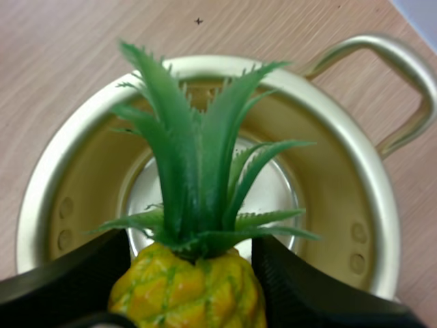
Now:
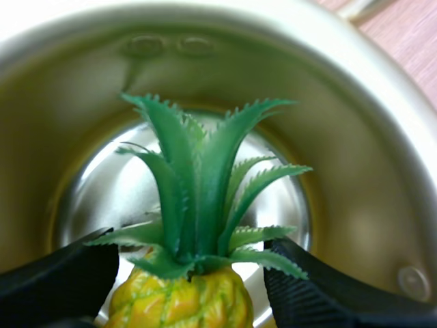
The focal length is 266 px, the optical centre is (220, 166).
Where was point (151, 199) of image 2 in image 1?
hidden
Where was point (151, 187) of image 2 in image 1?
hidden
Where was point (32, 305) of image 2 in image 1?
on the gripper
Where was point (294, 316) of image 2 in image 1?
on the gripper
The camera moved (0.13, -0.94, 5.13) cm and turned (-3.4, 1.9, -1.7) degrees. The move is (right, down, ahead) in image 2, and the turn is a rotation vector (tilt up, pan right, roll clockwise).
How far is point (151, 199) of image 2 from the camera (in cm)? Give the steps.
Same point in image 1: hidden, so can't triangulate
Estimated depth ≈ 13.5 cm
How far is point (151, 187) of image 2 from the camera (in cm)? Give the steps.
Same point in image 1: hidden, so can't triangulate
Estimated depth ≈ 13.4 cm
